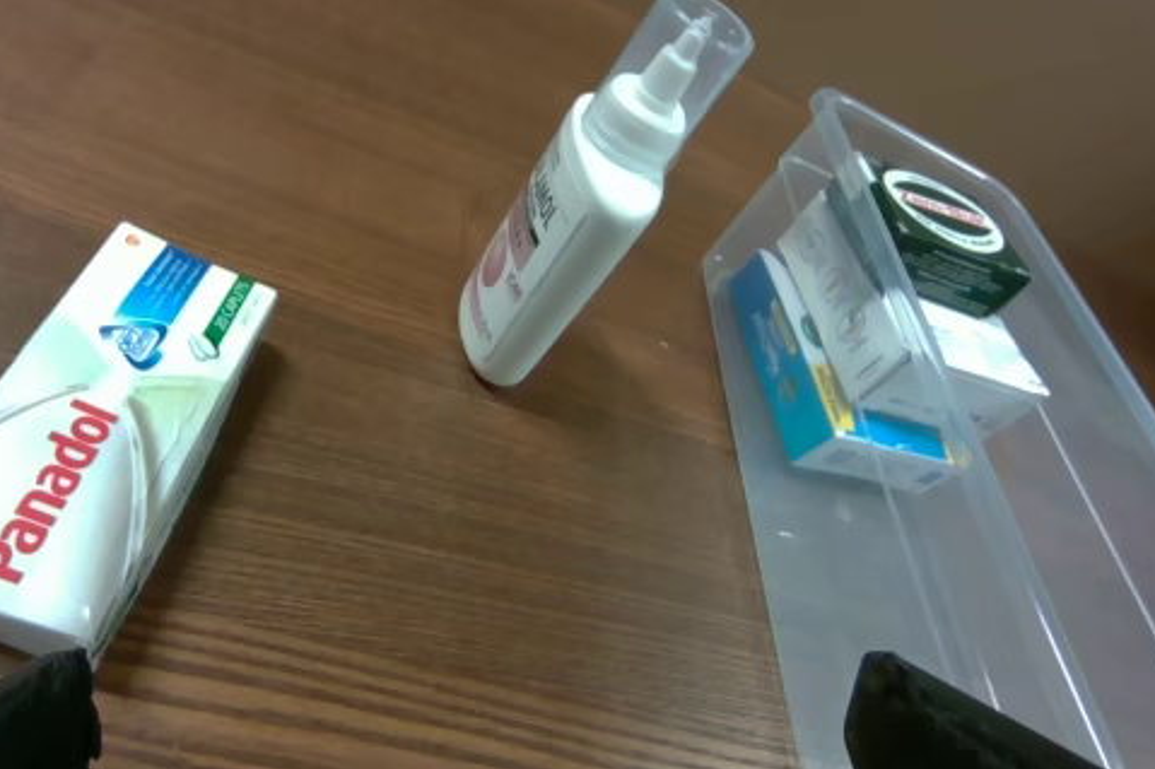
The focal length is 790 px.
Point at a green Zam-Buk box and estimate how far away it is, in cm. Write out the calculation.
Position in the image: (965, 266)
Edge pixels: (896, 169), (994, 312)
Apparent span = sqrt((994 - 896)**2 + (312 - 169)**2) = 173 px
True span ~ 7.4 cm
Distance = focal length * true span / apparent span = 790 * 7.4 / 173 = 33.8 cm
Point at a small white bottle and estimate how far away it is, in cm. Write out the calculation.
Position in the image: (584, 208)
Edge pixels: (543, 154), (650, 220)
Apparent span = sqrt((650 - 543)**2 + (220 - 154)**2) = 126 px
True span ~ 4.0 cm
Distance = focal length * true span / apparent span = 790 * 4.0 / 126 = 25.1 cm
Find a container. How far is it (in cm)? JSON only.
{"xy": [987, 572], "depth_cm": 21.4}
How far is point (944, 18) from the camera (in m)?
0.561
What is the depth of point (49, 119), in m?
0.280
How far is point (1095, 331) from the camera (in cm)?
32.9
